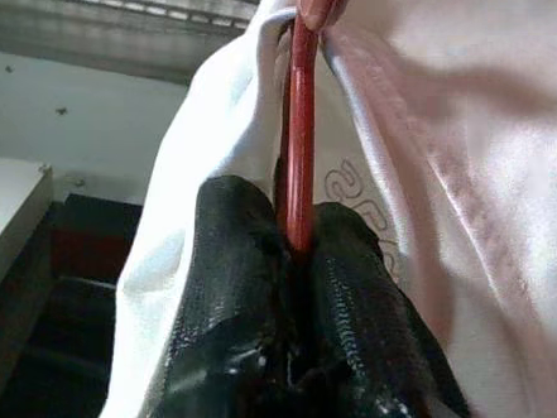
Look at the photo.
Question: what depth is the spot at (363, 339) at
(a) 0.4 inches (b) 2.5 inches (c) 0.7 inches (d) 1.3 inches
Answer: (b)

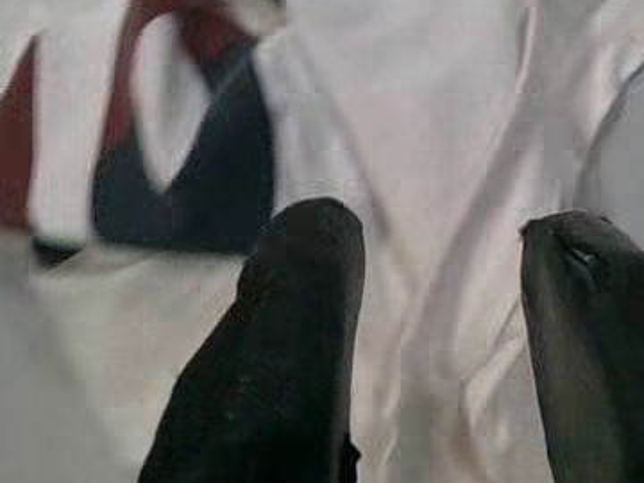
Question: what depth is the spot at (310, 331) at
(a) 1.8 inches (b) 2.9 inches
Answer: (b)

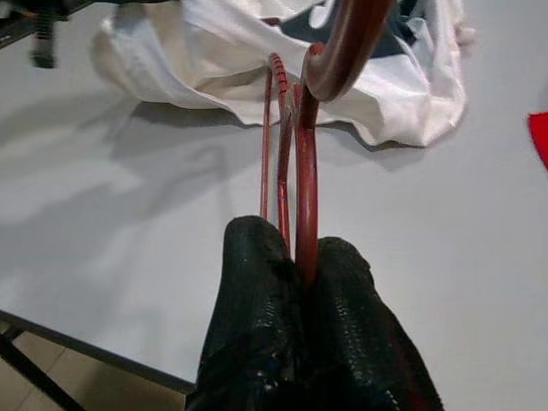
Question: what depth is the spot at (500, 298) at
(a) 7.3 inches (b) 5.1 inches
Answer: (a)

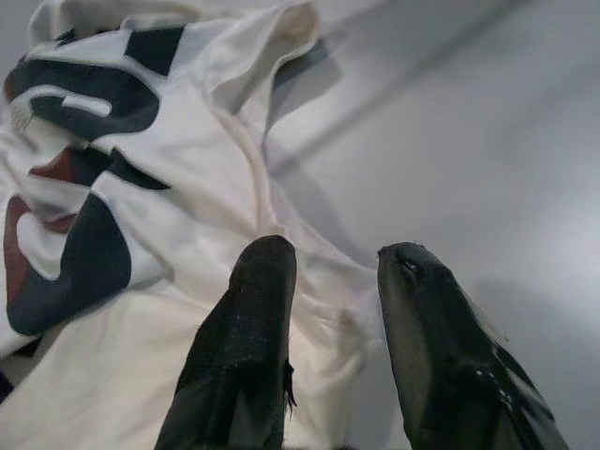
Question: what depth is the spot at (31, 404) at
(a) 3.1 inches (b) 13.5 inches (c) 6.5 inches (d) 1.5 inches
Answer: (c)

